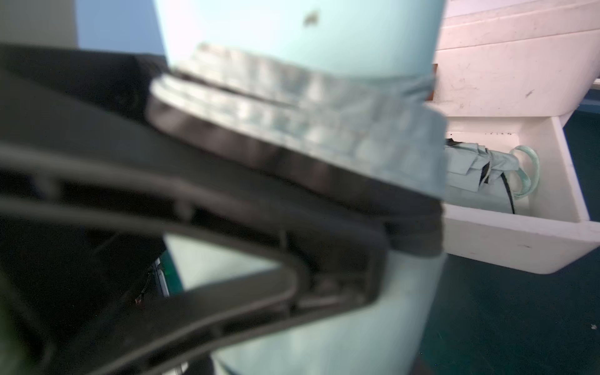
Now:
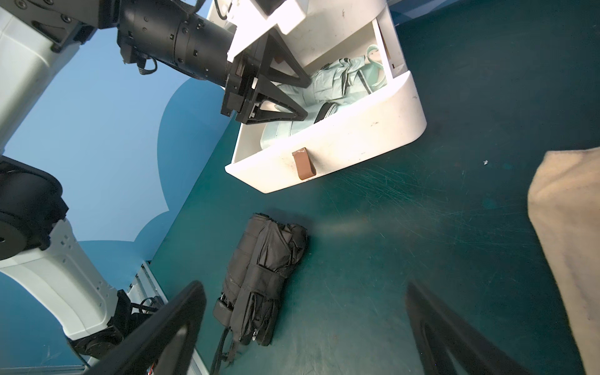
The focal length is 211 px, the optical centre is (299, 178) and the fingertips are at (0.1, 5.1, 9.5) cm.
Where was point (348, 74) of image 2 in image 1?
[491, 170]
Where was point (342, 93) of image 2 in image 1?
[478, 188]
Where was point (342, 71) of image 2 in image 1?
[484, 163]
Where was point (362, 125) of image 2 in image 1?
[511, 241]
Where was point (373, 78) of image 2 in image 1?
[514, 186]
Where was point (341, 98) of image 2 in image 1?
[474, 193]
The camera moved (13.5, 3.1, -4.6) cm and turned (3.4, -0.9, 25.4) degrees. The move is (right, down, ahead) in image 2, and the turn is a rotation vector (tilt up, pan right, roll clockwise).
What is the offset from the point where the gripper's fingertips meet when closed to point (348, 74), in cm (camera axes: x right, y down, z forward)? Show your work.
In image 1: (491, 170)
Lens distortion: small
With the camera's turn undone = (491, 170) rotated by (-3.4, 0.9, -25.4) degrees = (475, 100)
Parallax in x = 475 − 348 = 127 px
Pixels from centre = 475 − 299 = 176 px
Depth = (focal length × move right − pixels from centre × move ahead) / parallax = (211 × 13.5 − 176 × (-4.6)) / 127 = (2848.5 − (-809.6)) / 127 = 3658.1 / 127 = 28.8 cm
Right of the camera ≈ 6.6 cm
Down from the camera ≈ -13.2 cm
From the fingertips = (right, down, depth) − fingertips = (6.6, -13.2, 28.8) − (0.1, 5.1, 9.5) = (6.5, -18.3, 19.3) cm
Is that point where the fingertips would close? no
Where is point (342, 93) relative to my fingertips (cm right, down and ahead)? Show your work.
In image 1: (478, 188)
Lens distortion: small
With the camera's turn undone = (478, 188) rotated by (-3.4, 0.9, -25.4) degrees = (472, 121)
Parallax in x = 472 − 342 = 130 px
Pixels from centre = 472 − 299 = 173 px
Depth = (focal length × move right − pixels from centre × move ahead) / parallax = (211 × 13.5 − 173 × (-4.6)) / 130 = (2848.5 − (-795.8)) / 130 = 3644.3 / 130 = 28.0 cm
Right of the camera ≈ 5.7 cm
Down from the camera ≈ -10.6 cm
From the fingertips = (right, down, depth) − fingertips = (5.7, -10.6, 28.0) − (0.1, 5.1, 9.5) = (5.6, -15.7, 18.5) cm
Is that point where the fingertips would close? no
